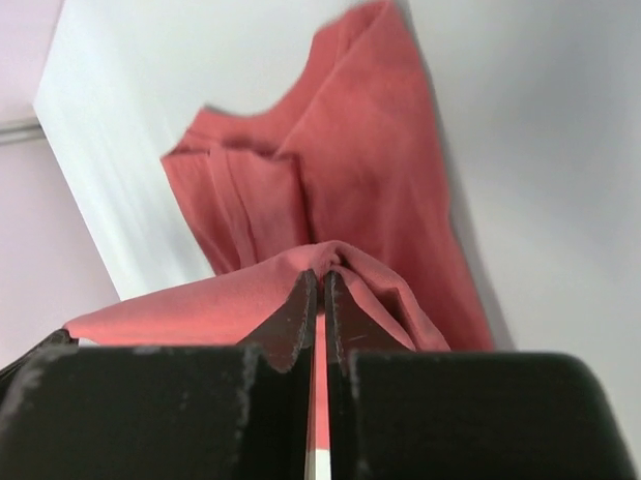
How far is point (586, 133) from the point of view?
173mm

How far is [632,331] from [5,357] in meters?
0.837

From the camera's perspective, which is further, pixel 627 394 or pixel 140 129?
pixel 140 129

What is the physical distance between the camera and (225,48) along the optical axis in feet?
1.015

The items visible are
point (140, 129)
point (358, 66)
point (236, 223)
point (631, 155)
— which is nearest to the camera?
point (631, 155)

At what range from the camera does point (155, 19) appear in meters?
0.357

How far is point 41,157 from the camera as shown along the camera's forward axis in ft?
2.452

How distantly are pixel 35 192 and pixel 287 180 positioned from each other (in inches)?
26.76

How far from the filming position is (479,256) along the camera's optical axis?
0.224 m

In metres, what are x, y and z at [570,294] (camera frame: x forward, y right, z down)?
(0.199, 0.123, 0.027)

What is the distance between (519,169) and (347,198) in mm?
98

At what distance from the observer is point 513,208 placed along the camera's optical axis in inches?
8.04

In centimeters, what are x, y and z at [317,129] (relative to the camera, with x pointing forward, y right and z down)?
(24.6, -0.3, -6.7)

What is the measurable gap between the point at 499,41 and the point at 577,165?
0.066 m

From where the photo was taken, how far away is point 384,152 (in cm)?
22.5

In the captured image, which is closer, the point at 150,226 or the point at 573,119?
the point at 573,119

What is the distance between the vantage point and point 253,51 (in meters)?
0.290

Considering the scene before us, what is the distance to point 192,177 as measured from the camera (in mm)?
365

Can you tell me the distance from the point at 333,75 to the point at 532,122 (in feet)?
0.344

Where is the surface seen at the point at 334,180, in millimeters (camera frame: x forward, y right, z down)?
(253, 8, -37)

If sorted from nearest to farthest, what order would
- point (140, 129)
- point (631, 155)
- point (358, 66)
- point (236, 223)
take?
point (631, 155), point (358, 66), point (236, 223), point (140, 129)

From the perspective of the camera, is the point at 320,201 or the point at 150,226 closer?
the point at 320,201

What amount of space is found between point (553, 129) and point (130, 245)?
21.90 inches
